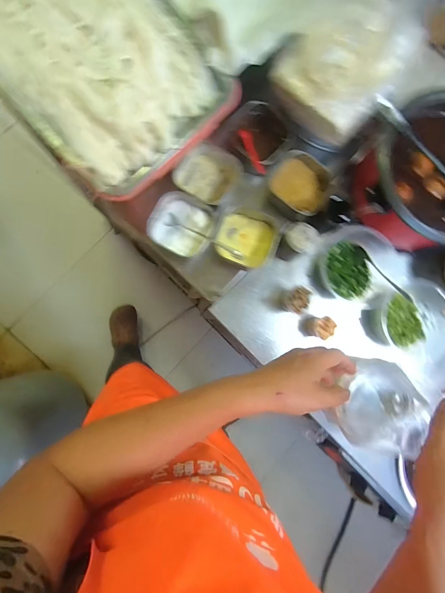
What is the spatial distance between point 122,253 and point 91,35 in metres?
0.917

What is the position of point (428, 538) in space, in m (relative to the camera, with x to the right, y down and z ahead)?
(0.186, 0.218, 0.273)

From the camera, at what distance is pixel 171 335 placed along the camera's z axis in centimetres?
134.6

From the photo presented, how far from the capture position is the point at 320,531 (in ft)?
3.983

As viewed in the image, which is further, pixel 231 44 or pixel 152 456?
pixel 231 44

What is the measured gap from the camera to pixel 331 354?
341 millimetres

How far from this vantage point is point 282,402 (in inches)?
11.48

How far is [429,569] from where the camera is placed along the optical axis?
0.269 m

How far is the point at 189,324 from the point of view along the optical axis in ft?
4.405

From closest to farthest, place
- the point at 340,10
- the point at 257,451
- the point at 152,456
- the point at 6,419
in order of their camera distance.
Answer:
the point at 152,456 → the point at 340,10 → the point at 6,419 → the point at 257,451

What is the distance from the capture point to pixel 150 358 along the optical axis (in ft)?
4.393

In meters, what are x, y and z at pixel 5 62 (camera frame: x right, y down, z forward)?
(-0.308, -0.331, 0.429)

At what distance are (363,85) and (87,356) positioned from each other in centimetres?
127.8

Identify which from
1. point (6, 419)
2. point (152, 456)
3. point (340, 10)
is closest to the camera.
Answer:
point (152, 456)

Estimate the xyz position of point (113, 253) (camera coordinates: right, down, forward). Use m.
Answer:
(-0.478, -0.190, 1.334)

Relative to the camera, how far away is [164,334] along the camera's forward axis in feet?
4.387

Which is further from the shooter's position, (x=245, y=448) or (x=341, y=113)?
(x=245, y=448)

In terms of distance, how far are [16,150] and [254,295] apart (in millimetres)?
1401

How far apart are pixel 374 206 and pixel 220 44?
1.192 ft

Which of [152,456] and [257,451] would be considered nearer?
[152,456]

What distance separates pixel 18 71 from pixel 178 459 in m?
0.592

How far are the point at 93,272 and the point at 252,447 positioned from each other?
40.77 inches

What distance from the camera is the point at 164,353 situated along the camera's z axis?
1354 millimetres
